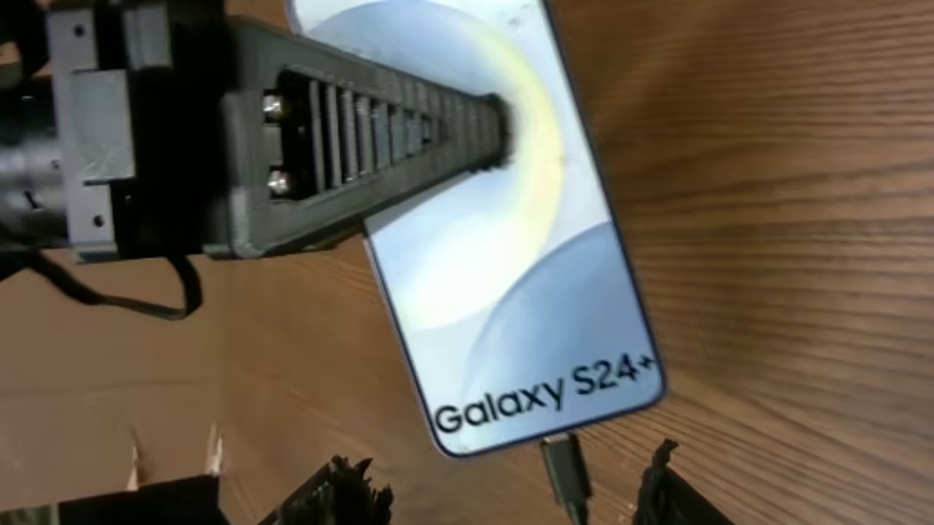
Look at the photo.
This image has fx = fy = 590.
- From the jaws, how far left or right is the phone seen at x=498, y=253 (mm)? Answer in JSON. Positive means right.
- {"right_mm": -4}
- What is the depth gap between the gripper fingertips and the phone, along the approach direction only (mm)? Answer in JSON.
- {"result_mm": 90}
